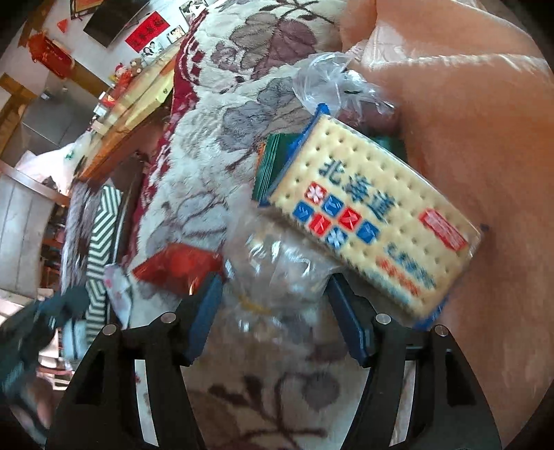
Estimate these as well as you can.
Depth reading at the point at 220,380? No need to be exact. Answer: Roughly 0.13 m
Out of the point at 334,102 and the point at 97,179, which one is the farther away? Answer: The point at 97,179
From where the camera is, is the point at 181,86 the more distant one compared to the point at 344,94? (yes/no) Answer: Yes
Find the distance between the point at 168,158 and the camera. No need to be exact. Answer: Roughly 0.25 m
i need the depth for the point at 271,298
No need to be exact. Answer: Roughly 0.10 m
